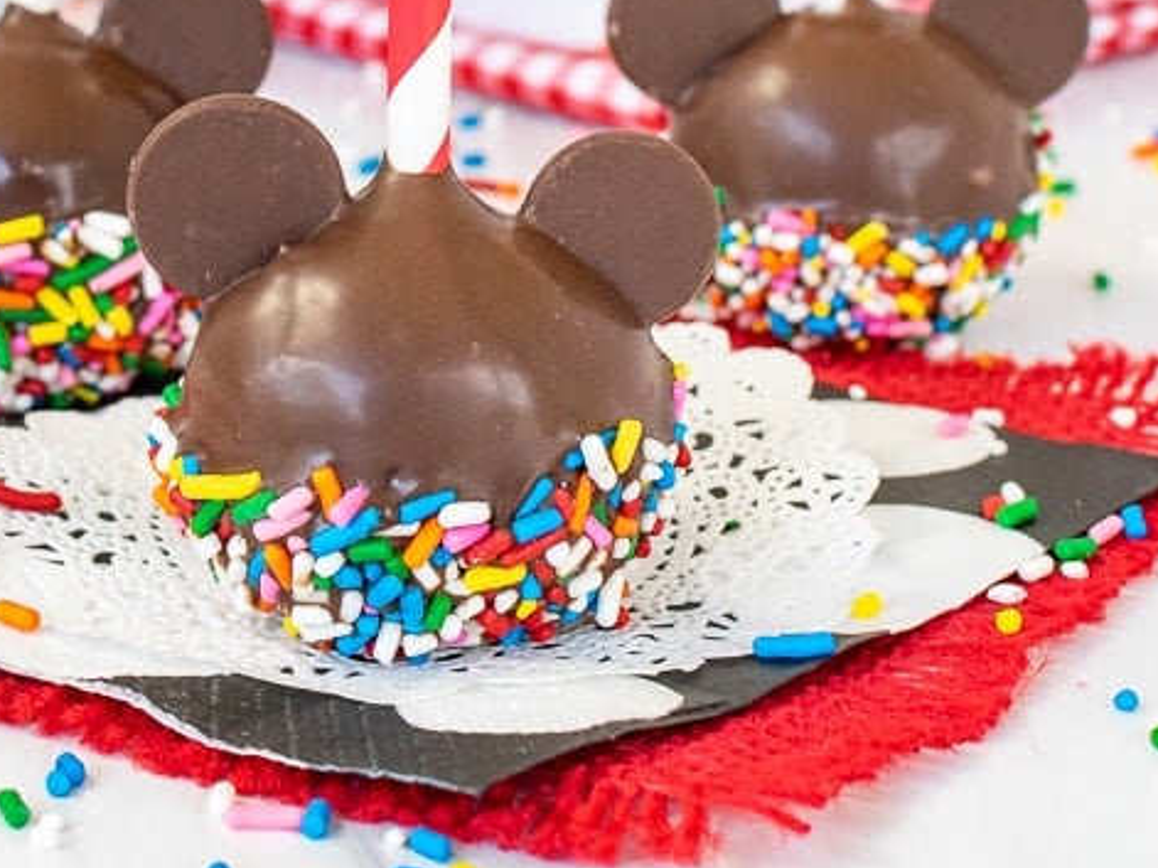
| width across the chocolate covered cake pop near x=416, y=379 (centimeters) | 5.4 |
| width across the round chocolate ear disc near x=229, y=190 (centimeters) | 2.0 |
